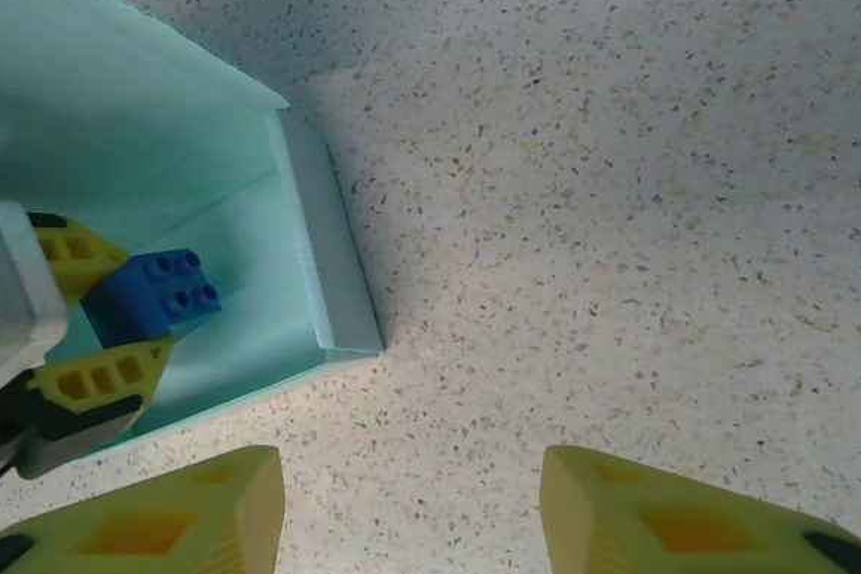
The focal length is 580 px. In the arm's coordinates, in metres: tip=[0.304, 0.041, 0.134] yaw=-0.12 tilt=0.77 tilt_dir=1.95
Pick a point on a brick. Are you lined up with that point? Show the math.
Brick: pixel (164, 287)
Spot straight below the gripper: (560, 416)
Error right in the picture ≈ -0.148 m
Error up in the picture ≈ 0.051 m
Picture right, in the arm's axes = (cos(yaw), sin(yaw)) = (cos(-0.12), sin(-0.12)) = (0.993, -0.120)
Picture up, in the arm's axes = (-sin(yaw), cos(yaw)) = (0.120, 0.993)
Move = error right · picture right + error up · picture up = -0.148 · (0.993, -0.120) + 0.051 · (0.120, 0.993) = (-0.141, 0.068) m
Goal = tip + move = (0.304, 0.041) + (-0.141, 0.068) = (0.163, 0.109) m
Length of the move = √((-0.141)² + 0.068²) = 0.157 m
Lined up (within 0.02 m)? 0.157 ≥ 0.02, so no
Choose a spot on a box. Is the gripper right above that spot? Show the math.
Box: pixel (149, 118)
Spot straight below the gripper: (560, 416)
Error right in the picture ≈ -0.128 m
Error up in the picture ≈ 0.108 m
Picture right, in the arm's axes = (cos(yaw), sin(yaw)) = (cos(-0.12), sin(-0.12)) = (0.993, -0.120)
Picture up, in the arm's axes = (-sin(yaw), cos(yaw)) = (0.120, 0.993)
Move = error right · picture right + error up · picture up = -0.128 · (0.993, -0.120) + 0.108 · (0.120, 0.993) = (-0.114, 0.123) m
Goal = tip + move = (0.304, 0.041) + (-0.114, 0.123) = (0.190, 0.164) m
Length of the move = √((-0.114)² + 0.123²) = 0.168 m
Lined up (within 0.02 m)? 0.168 ≥ 0.02, so no
